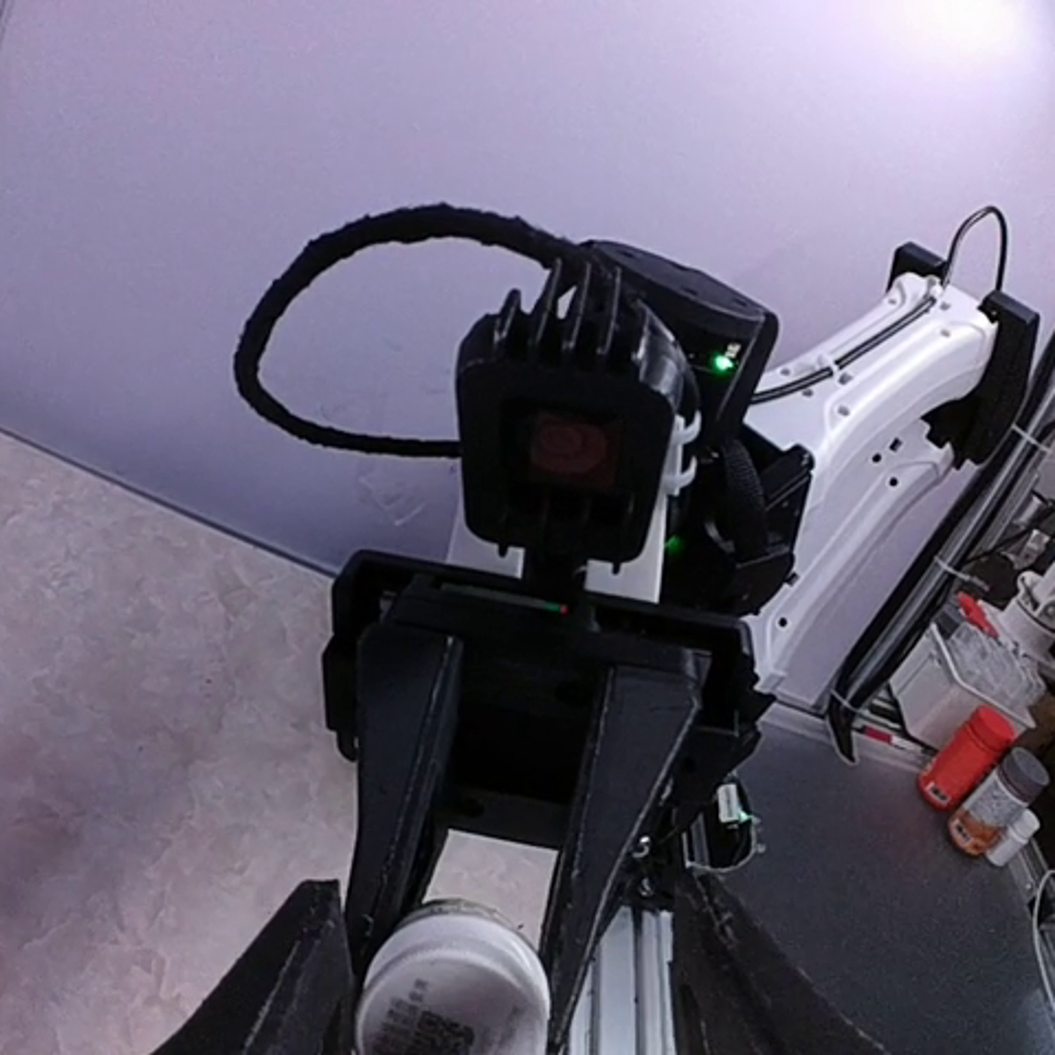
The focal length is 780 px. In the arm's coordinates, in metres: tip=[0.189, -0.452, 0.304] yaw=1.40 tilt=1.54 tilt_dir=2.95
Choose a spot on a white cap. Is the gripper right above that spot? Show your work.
White cap: at (458, 976)
Spot straight below the gripper: (495, 934)
Offset right in the picture ≈ -0.005 m
Offset up in the picture ≈ -0.007 m
Picture right, in the arm's axes = (cos(yaw), sin(yaw)) = (cos(1.40), sin(1.40)) = (0.170, 0.985)
Picture up, in the arm's axes = (-sin(yaw), cos(yaw)) = (-0.985, 0.170)
Move = offset right × picture right + offset up × picture up = -0.005 × (0.170, 0.985) + (-0.007) × (-0.985, 0.170) = (0.006, -0.006) m
Goal = tip + move = (0.189, -0.452) + (0.006, -0.006) = (0.195, -0.458) m
Length of the move = √(0.006² + (-0.006)²) = 0.008 m
Lined up (within 0.02 m)? 0.008 < 0.02, so yes
